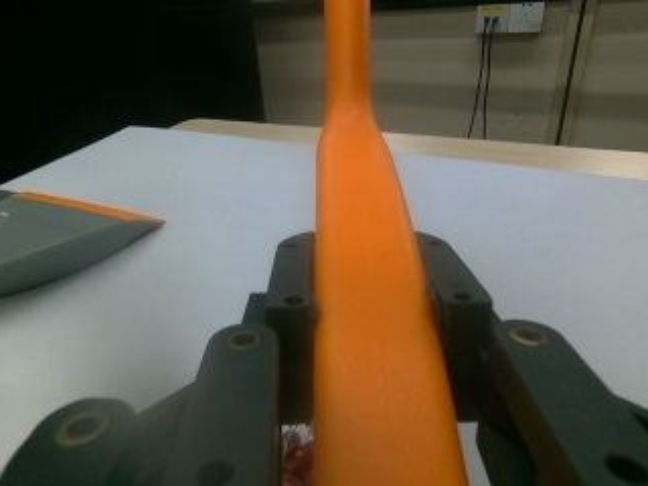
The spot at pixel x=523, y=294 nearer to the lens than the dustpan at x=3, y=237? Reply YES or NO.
YES
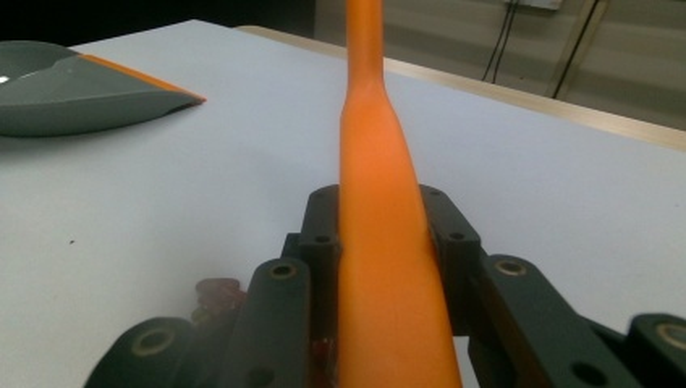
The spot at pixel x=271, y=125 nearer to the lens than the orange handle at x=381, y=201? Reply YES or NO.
NO
